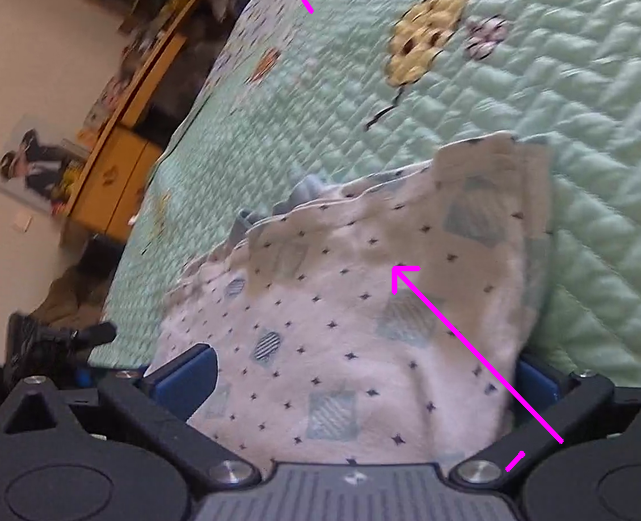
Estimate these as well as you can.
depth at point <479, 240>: 13.5 cm
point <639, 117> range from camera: 11.3 cm
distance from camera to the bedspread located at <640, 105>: 11.4 cm
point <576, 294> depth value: 11.6 cm
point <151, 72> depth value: 166.9 cm
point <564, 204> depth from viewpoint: 12.9 cm
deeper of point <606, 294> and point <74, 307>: point <74, 307>
